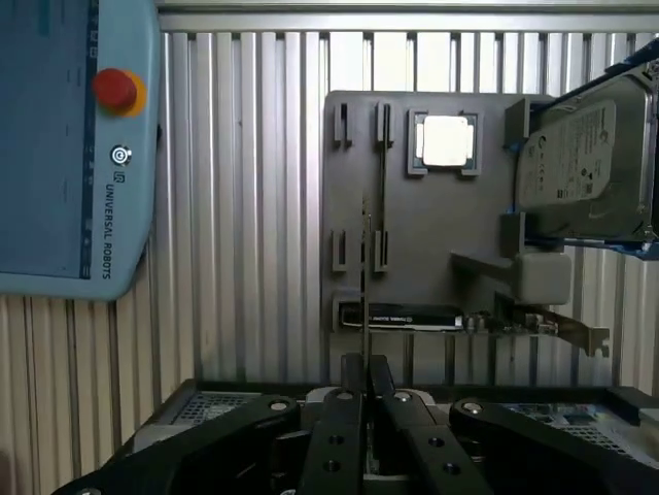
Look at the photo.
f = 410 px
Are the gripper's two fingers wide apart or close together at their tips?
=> The fingertips are close together, with a thin item between them.
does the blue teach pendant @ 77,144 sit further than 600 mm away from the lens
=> No
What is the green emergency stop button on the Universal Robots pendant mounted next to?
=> The button is red, not green; it's next to the screen.
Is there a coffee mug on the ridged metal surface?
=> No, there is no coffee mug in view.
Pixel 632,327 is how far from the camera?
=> 382 mm
